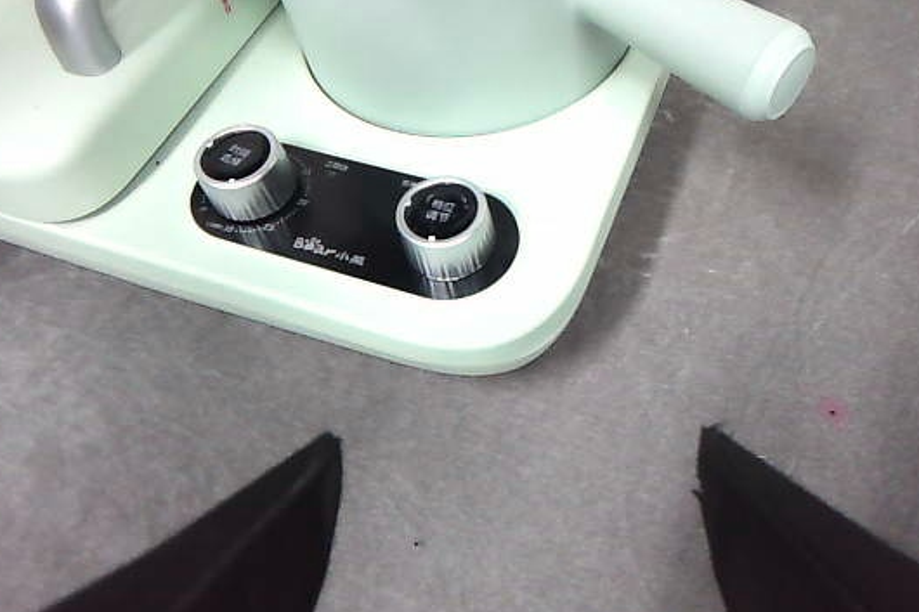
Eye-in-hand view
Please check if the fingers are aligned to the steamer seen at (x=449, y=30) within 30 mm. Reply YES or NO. NO
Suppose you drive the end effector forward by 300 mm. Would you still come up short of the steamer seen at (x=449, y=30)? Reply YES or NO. NO
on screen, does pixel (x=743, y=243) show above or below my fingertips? above
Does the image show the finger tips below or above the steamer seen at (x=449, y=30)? below
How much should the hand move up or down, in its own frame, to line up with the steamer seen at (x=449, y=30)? up: 51 mm
